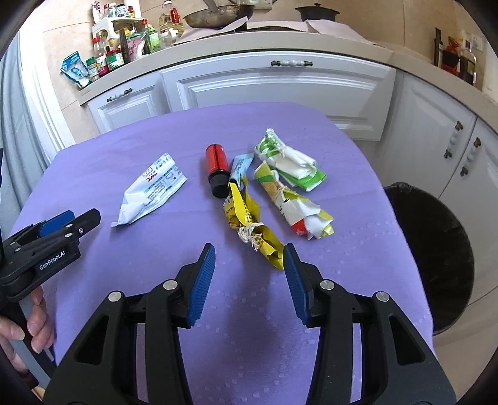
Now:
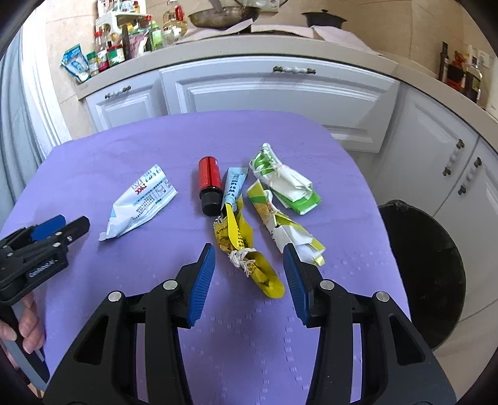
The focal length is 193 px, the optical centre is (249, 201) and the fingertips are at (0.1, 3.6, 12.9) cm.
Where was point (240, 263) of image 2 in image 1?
[248, 238]
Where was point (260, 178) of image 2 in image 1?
[266, 160]
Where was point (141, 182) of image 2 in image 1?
[151, 170]
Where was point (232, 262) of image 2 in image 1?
[241, 238]
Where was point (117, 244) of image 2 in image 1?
[130, 231]
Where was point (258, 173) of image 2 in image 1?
[264, 156]
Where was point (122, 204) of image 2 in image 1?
[134, 191]
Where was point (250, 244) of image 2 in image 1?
[257, 218]
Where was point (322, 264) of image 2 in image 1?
[331, 232]
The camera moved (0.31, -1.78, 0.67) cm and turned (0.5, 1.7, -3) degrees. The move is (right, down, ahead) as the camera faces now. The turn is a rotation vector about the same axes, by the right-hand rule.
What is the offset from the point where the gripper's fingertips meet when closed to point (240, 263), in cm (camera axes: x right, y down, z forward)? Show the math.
Same point in image 1: (248, 238)
Lens distortion: too large to triangulate
Estimated depth ≈ 13.3 cm
Right of the camera ≈ -0.7 cm
Down from the camera ≈ 4.4 cm
Offset = (right, down, depth) - fingertips = (-0.7, 4.4, 13.3) - (0.1, 3.6, 12.9) = (-0.8, 0.8, 0.4) cm
Between the fingers? yes
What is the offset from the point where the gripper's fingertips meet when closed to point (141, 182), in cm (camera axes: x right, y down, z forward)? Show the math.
Same point in image 1: (151, 170)
Lens distortion: too large to triangulate
Estimated depth ≈ 17.0 cm
Right of the camera ≈ -10.9 cm
Down from the camera ≈ -1.9 cm
Offset = (right, down, depth) - fingertips = (-10.9, -1.9, 17.0) - (0.1, 3.6, 12.9) = (-11.0, -5.5, 4.1) cm
Between the fingers? no
